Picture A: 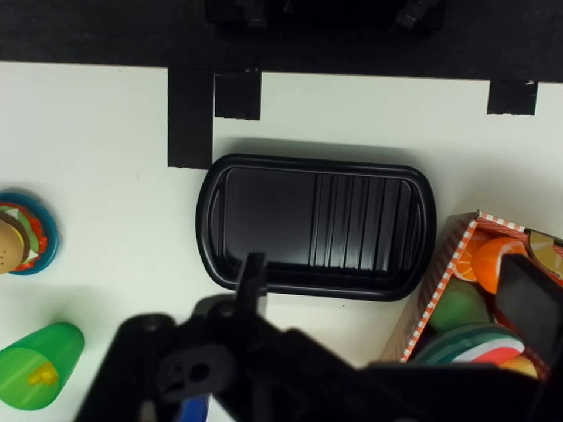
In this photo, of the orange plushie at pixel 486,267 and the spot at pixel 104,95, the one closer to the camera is the orange plushie at pixel 486,267.
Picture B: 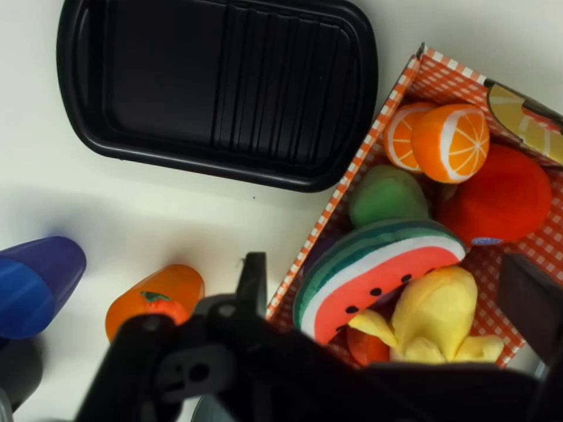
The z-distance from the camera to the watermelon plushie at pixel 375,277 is 293 mm.
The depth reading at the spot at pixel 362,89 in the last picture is 336 mm.
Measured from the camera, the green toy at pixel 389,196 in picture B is 326 mm away.
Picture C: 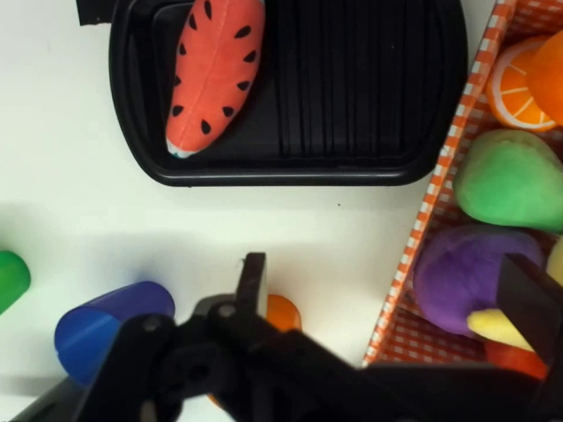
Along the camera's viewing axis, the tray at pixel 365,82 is 314 mm out.
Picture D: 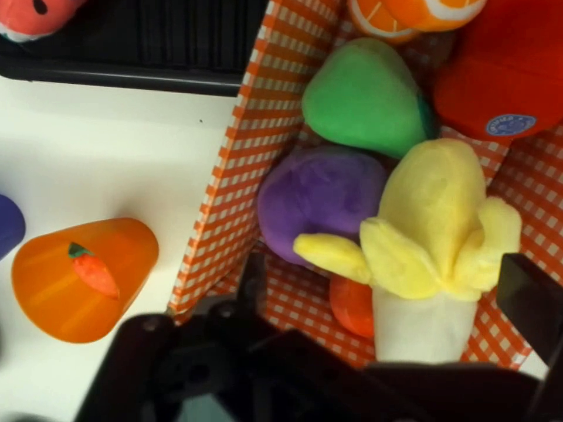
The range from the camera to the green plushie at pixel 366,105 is 221 mm.
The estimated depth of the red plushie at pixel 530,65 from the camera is 184 mm.
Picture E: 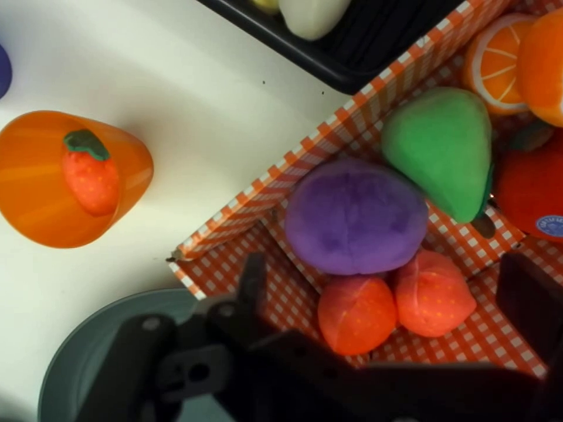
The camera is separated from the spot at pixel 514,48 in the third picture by 251 mm.
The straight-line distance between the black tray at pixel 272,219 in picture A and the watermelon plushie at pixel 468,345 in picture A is 240 mm.
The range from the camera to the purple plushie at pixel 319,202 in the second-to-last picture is 241 mm.
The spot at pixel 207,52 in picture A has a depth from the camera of 1145 mm.
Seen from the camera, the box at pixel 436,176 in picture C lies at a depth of 224 mm.
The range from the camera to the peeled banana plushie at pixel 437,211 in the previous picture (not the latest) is 198 mm.
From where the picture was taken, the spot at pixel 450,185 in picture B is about 318 mm away.
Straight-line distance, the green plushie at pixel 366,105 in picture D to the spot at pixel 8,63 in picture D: 254 mm.
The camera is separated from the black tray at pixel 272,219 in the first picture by 495 mm.
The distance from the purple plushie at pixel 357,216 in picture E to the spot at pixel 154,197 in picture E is 163 mm.
